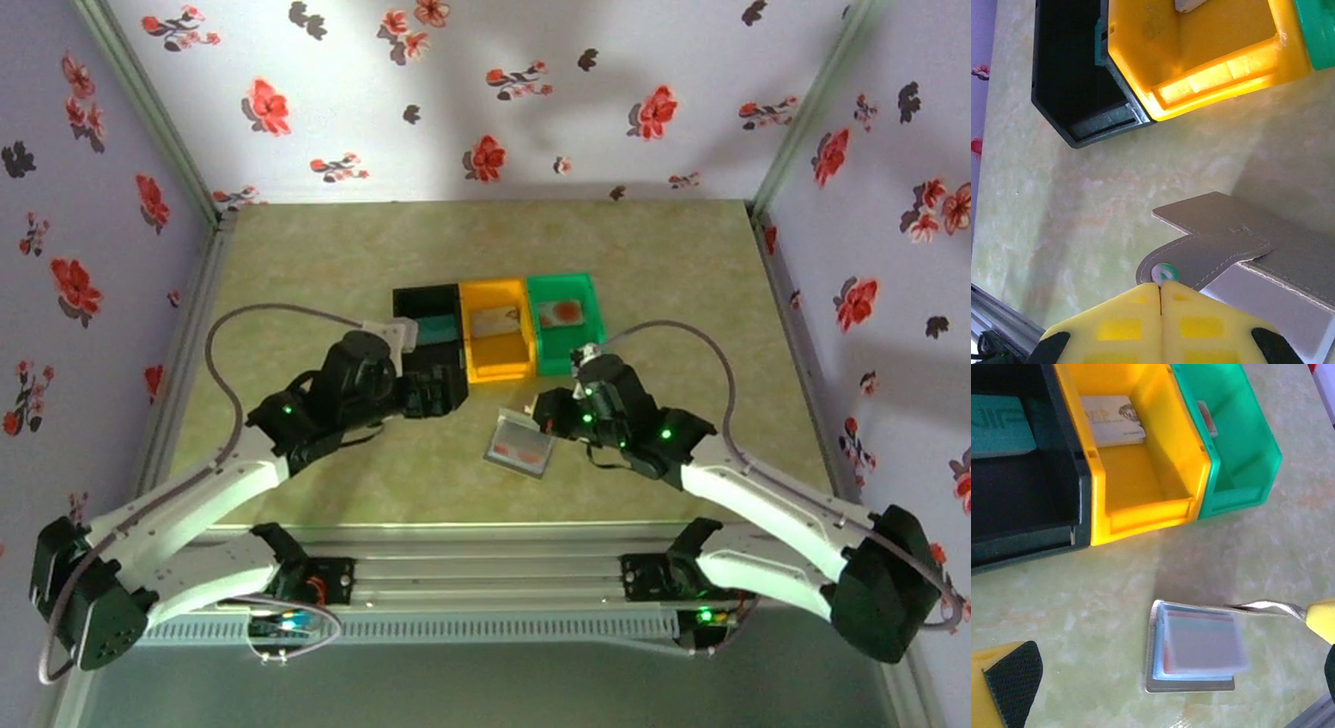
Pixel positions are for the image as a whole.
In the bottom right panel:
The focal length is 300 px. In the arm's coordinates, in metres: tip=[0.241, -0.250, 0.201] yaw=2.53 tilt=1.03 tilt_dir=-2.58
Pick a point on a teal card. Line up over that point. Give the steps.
Teal card: pixel (982, 428)
Spot straight below the gripper: (1061, 656)
Offset right in the picture ≈ -0.097 m
Offset up in the picture ≈ 0.176 m
Picture right, in the arm's axes = (cos(yaw), sin(yaw)) = (cos(2.53), sin(2.53)) = (-0.819, 0.574)
Picture up, in the arm's axes = (-sin(yaw), cos(yaw)) = (-0.574, -0.819)
Move = offset right · picture right + offset up · picture up = -0.097 · (-0.819, 0.574) + 0.176 · (-0.574, -0.819) = (-0.022, -0.200) m
Goal = tip + move = (0.241, -0.250) + (-0.022, -0.200) = (0.219, -0.450) m
Distance to move = √((-0.022)² + (-0.200)²) = 0.201 m
Lined up before the move (within 0.02 m)? 0.201 ≥ 0.02, so no
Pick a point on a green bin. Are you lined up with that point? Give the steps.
Green bin: pixel (1241, 463)
Spot straight below the gripper: (1061, 656)
Offset right in the picture ≈ 0.183 m
Offset up in the picture ≈ 0.248 m
Picture right, in the arm's axes = (cos(yaw), sin(yaw)) = (cos(2.53), sin(2.53)) = (-0.819, 0.574)
Picture up, in the arm's axes = (-sin(yaw), cos(yaw)) = (-0.574, -0.819)
Move = offset right · picture right + offset up · picture up = 0.183 · (-0.819, 0.574) + 0.248 · (-0.574, -0.819) = (-0.292, -0.098) m
Goal = tip + move = (0.241, -0.250) + (-0.292, -0.098) = (-0.051, -0.348) m
Distance to move = √((-0.292)² + (-0.098)²) = 0.308 m
Lined up (within 0.02 m)? 0.308 ≥ 0.02, so no
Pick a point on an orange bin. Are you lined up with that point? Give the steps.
Orange bin: pixel (1142, 508)
Spot straight below the gripper: (1061, 656)
Offset right in the picture ≈ 0.040 m
Offset up in the picture ≈ 0.127 m
Picture right, in the arm's axes = (cos(yaw), sin(yaw)) = (cos(2.53), sin(2.53)) = (-0.819, 0.574)
Picture up, in the arm's axes = (-sin(yaw), cos(yaw)) = (-0.574, -0.819)
Move = offset right · picture right + offset up · picture up = 0.040 · (-0.819, 0.574) + 0.127 · (-0.574, -0.819) = (-0.106, -0.081) m
Goal = tip + move = (0.241, -0.250) + (-0.106, -0.081) = (0.135, -0.331) m
Distance to move = √((-0.106)² + (-0.081)²) = 0.133 m
Lined up (within 0.02 m)? 0.133 ≥ 0.02, so no
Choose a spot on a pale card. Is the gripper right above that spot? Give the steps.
Pale card: pixel (1114, 421)
Spot straight below the gripper: (1061, 656)
Offset right in the picture ≈ 0.010 m
Offset up in the picture ≈ 0.239 m
Picture right, in the arm's axes = (cos(yaw), sin(yaw)) = (cos(2.53), sin(2.53)) = (-0.819, 0.574)
Picture up, in the arm's axes = (-sin(yaw), cos(yaw)) = (-0.574, -0.819)
Move = offset right · picture right + offset up · picture up = 0.010 · (-0.819, 0.574) + 0.239 · (-0.574, -0.819) = (-0.145, -0.190) m
Goal = tip + move = (0.241, -0.250) + (-0.145, -0.190) = (0.096, -0.440) m
Distance to move = √((-0.145)² + (-0.190)²) = 0.239 m
Lined up (within 0.02 m)? 0.239 ≥ 0.02, so no
